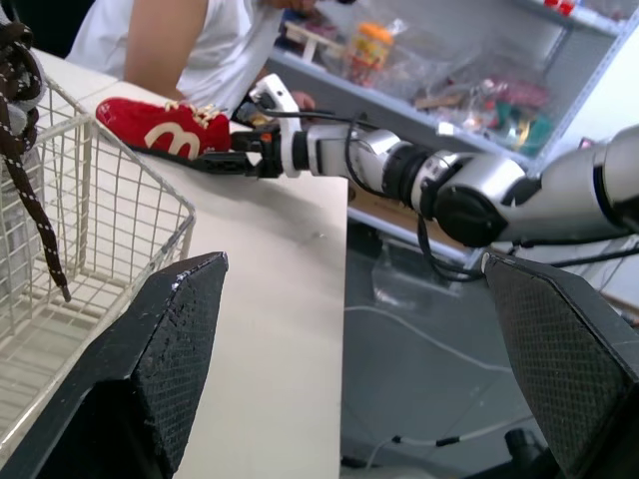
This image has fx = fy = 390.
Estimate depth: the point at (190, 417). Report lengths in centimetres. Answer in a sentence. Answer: The point at (190, 417) appears at a camera distance of 7.5cm.
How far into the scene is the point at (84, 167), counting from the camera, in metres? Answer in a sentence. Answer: The camera is separated from the point at (84, 167) by 0.226m.
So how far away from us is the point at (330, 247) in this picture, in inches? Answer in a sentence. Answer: The point at (330, 247) appears at a camera distance of 18.3in.
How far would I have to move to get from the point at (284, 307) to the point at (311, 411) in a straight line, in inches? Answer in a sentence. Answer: As the crow flies, the point at (284, 307) to the point at (311, 411) is 3.9in.
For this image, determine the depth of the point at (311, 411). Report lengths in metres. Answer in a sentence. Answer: The depth of the point at (311, 411) is 0.285m.
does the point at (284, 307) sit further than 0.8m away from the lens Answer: nope
